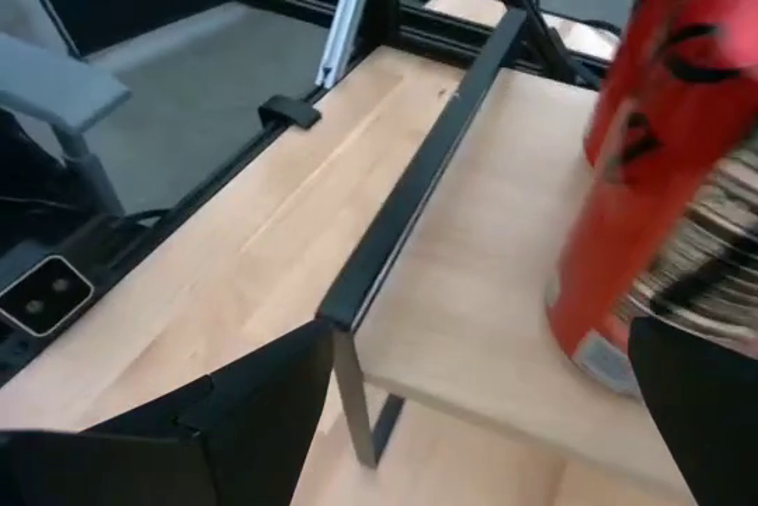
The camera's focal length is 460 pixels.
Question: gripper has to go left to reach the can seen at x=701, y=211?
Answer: No

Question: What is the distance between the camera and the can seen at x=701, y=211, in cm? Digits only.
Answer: 9.6

